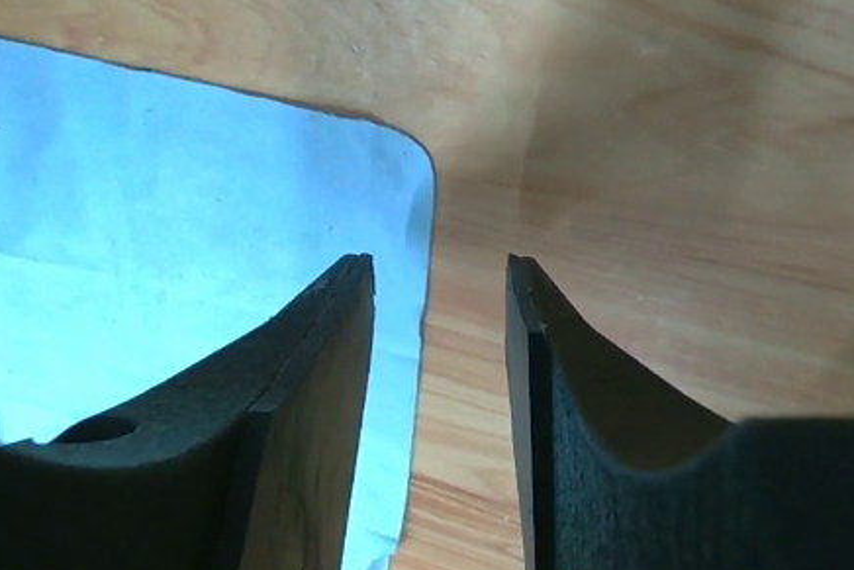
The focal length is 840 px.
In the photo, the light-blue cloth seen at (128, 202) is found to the left of the gripper.
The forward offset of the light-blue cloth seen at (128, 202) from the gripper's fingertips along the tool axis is 1.1 in.
